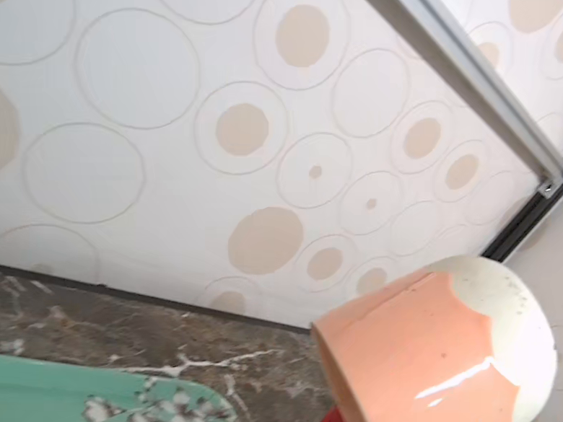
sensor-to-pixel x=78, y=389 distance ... 0.434 m
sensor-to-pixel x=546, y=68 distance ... 0.662 m
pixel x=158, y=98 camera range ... 0.520 m
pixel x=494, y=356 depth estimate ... 0.181 m
